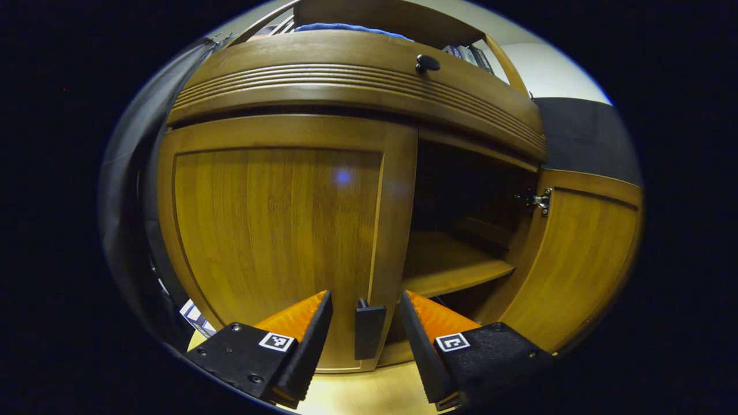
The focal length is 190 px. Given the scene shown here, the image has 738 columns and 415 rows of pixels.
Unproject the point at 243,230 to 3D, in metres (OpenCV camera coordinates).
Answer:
(-0.109, 0.020, 0.133)

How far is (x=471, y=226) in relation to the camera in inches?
15.83

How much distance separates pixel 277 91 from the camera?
10.5 centimetres

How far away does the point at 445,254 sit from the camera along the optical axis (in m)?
0.34

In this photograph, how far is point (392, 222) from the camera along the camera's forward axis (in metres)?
0.16

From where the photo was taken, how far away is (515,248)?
0.865 feet

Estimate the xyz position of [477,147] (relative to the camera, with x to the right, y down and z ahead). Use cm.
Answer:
(11.9, -7.7, 16.5)

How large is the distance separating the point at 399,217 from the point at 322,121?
11.2cm

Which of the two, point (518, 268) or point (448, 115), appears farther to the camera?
point (518, 268)

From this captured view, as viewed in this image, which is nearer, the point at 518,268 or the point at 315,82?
the point at 315,82

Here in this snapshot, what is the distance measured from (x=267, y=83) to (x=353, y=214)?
0.15 m

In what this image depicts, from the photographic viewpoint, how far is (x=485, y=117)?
149 millimetres

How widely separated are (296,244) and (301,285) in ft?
0.17

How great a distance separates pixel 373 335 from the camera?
6.26 inches

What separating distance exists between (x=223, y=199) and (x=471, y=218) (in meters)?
0.47

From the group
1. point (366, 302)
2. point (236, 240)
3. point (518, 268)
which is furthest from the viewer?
point (518, 268)

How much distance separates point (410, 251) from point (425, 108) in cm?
29.7

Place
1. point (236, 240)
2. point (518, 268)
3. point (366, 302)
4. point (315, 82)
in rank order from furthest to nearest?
point (518, 268) > point (366, 302) > point (236, 240) > point (315, 82)

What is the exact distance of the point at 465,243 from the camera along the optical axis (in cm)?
40.3

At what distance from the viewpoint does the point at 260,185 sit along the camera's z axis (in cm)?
12.9

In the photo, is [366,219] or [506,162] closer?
[366,219]

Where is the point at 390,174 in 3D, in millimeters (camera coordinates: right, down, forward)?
(18, -34, 149)

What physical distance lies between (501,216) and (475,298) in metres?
0.23
